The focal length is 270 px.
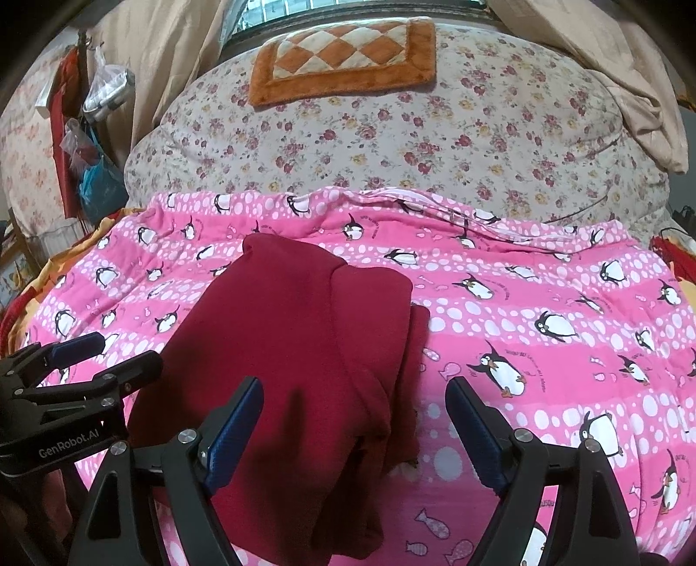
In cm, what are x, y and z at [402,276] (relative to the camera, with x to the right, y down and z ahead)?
(4.4, -2.5, 22.5)

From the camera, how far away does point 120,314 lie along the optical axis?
0.31 meters

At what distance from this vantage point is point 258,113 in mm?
451

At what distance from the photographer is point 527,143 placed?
36.2 centimetres

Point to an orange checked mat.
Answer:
(344, 57)

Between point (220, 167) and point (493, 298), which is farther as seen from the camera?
point (220, 167)

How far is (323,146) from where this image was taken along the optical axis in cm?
44.8

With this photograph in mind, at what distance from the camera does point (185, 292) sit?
35.3 cm

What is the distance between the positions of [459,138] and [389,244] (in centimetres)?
25.2

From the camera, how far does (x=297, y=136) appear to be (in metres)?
0.45

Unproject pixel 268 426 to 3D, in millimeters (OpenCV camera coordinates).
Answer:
(-43, 63, 127)

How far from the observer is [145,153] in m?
0.55

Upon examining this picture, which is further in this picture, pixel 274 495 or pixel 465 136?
pixel 465 136

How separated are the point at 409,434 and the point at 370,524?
6.3 centimetres

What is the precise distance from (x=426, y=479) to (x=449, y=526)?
0.125 feet

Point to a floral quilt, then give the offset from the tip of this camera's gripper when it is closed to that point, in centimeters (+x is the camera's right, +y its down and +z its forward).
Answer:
(392,131), offset (7.6, -36.0, 28.7)

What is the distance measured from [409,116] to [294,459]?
53.4cm

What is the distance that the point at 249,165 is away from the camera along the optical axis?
19.47 inches

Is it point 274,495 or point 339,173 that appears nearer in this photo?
point 274,495
